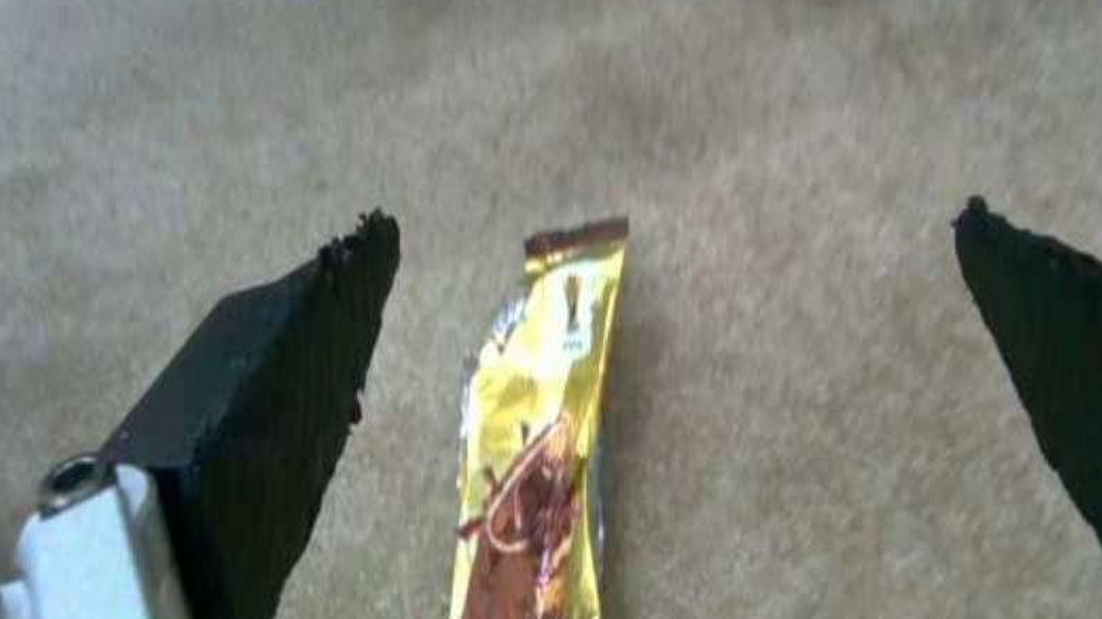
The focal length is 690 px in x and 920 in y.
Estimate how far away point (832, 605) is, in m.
0.247
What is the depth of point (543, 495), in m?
0.248
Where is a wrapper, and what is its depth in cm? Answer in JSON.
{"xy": [538, 469], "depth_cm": 25.2}
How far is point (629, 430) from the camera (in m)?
0.290
